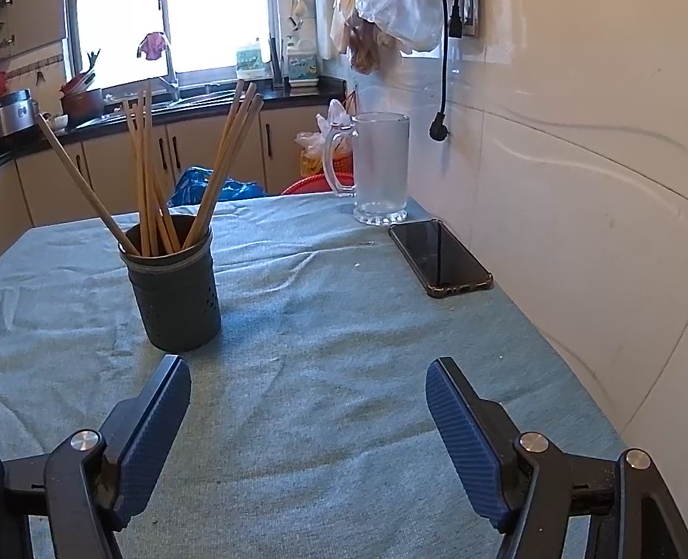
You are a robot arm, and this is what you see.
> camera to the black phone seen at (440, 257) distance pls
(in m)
0.455 meters
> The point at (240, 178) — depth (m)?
1.483 meters
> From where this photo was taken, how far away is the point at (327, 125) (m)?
1.199 meters
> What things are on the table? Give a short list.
Chopsticks in a dark holder, glass mug, phone, tablecloth
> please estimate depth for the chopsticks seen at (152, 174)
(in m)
0.309 meters
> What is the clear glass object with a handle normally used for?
Holding drinks
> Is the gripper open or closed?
The gripper is open.
